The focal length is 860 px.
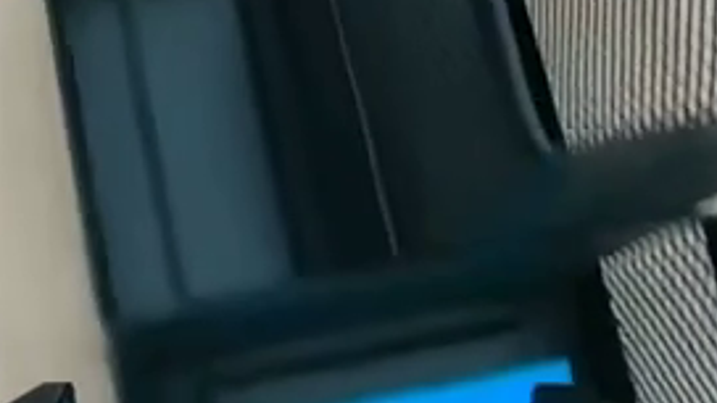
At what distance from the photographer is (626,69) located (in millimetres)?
145

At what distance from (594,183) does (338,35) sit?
0.218 ft

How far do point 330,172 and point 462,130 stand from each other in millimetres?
60

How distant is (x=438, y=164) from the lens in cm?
13.2

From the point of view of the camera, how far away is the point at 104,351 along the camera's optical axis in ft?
0.567

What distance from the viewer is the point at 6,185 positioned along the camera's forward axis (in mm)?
177

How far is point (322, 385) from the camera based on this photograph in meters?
0.175

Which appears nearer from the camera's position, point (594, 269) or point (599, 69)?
point (599, 69)

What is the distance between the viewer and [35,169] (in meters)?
0.180

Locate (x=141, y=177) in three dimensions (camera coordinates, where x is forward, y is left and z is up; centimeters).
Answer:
(18.2, 4.8, 0.5)

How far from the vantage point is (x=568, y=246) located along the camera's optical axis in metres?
0.152

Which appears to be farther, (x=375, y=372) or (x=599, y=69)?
(x=375, y=372)

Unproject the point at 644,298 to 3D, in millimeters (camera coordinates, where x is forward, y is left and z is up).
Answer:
(170, -53, -19)

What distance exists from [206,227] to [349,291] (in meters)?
0.056

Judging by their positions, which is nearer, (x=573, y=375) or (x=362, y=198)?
(x=362, y=198)

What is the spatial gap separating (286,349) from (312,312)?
2.8 cm

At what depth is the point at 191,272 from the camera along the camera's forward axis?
17.9cm

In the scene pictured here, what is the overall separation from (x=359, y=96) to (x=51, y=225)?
7.3 cm

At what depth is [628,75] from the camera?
14.5 cm

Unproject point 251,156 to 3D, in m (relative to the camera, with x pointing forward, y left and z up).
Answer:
(0.189, 0.024, 0.010)

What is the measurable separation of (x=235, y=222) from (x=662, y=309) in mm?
85
